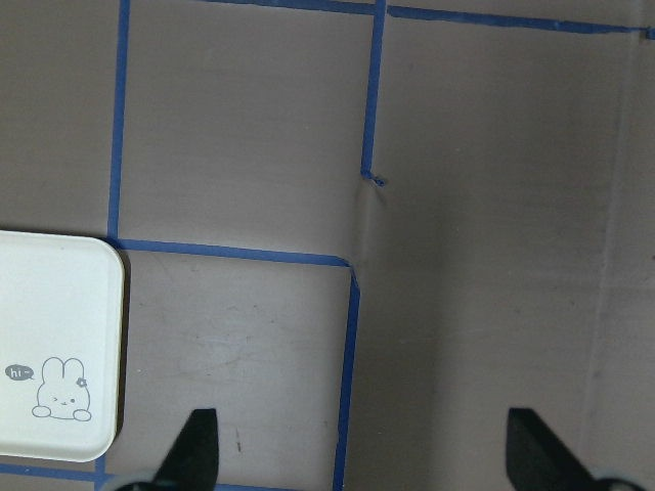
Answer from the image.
(1) From this vantage point, how far off is the spot at pixel <446, 25>?
Solution: 449 mm
(2) How far does the spot at pixel <568, 271> lie from the point of view of this shot?
Solution: 465 mm
(3) what is distance of the spot at pixel <136, 62> to the camera
Solution: 454 mm
(4) If you stretched a string from the spot at pixel <136, 62> straight to the spot at pixel <285, 249>, how long would it be?
Solution: 228 mm
(5) does the camera sit more than 190 mm from the spot at pixel <285, 249>
Return a boolean.
Solution: true
